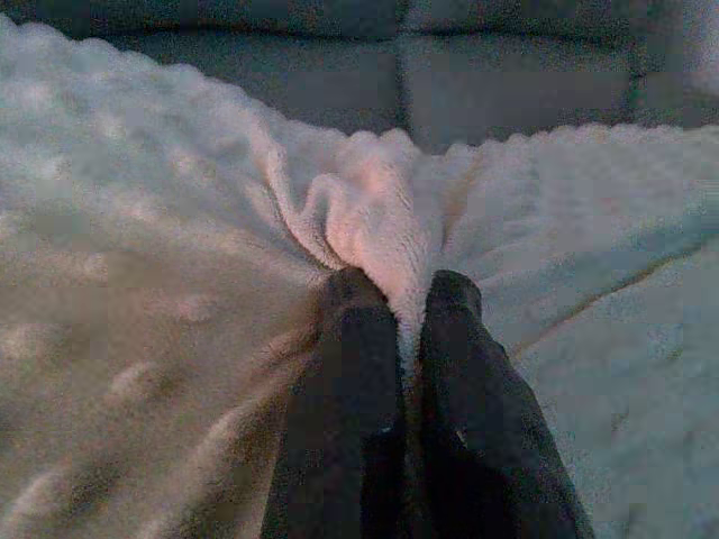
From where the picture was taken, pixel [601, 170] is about 17.4 centimeters away.
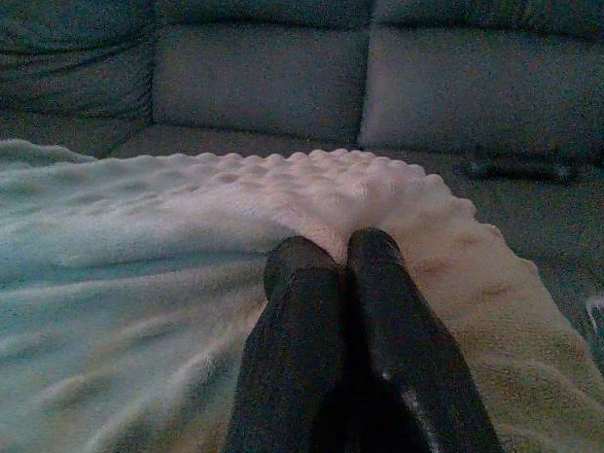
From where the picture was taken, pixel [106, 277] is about 10.5 centimeters away.
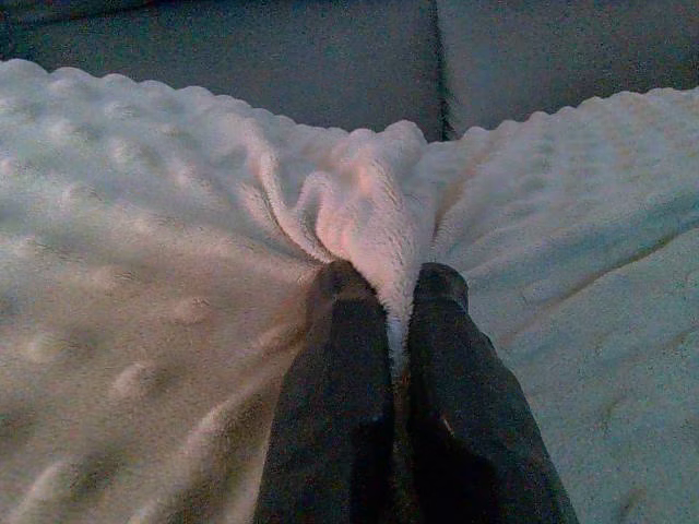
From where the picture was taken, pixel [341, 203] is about 10.5 centimeters away.
